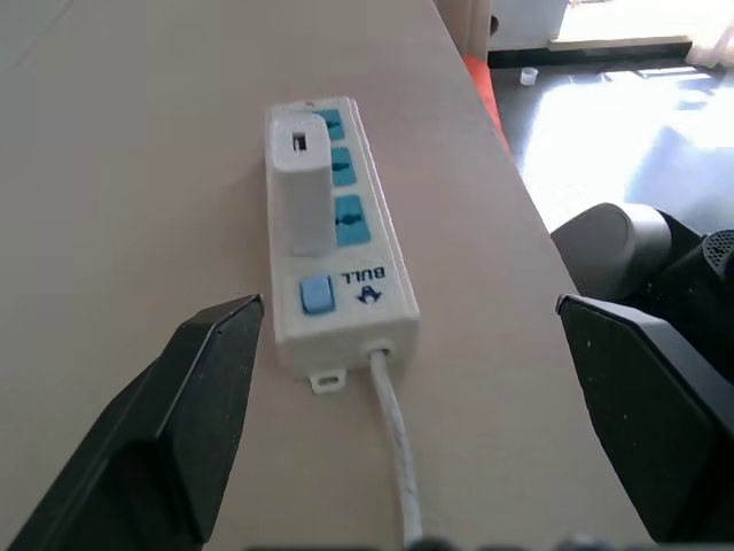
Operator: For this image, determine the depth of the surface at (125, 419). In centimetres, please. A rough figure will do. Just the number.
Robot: 6
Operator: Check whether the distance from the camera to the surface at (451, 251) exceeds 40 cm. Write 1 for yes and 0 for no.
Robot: 0
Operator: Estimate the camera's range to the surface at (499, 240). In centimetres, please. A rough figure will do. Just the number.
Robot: 25
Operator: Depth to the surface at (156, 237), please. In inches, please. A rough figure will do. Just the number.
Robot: 10
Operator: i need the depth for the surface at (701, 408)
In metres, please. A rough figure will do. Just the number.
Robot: 0.06
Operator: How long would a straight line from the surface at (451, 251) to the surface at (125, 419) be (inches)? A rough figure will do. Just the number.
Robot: 8
